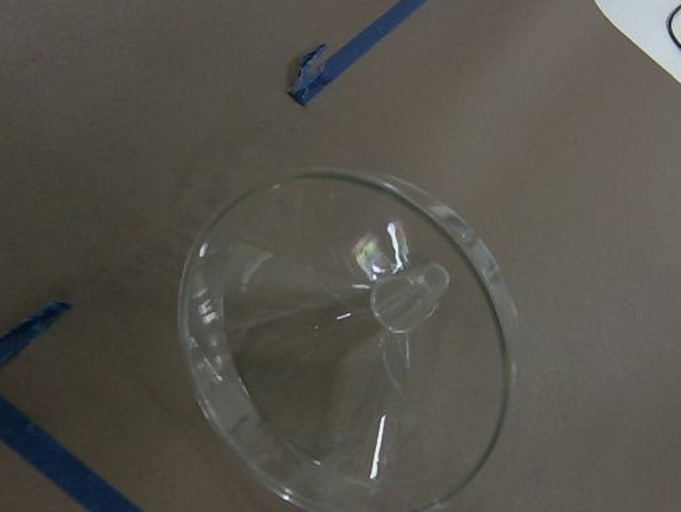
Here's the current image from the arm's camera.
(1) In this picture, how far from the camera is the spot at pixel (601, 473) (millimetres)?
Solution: 271 millimetres
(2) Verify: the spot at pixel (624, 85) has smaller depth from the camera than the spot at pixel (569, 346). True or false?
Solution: false
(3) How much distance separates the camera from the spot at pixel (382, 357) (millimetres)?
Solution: 259 millimetres
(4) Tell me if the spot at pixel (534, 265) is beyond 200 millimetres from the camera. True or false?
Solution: true
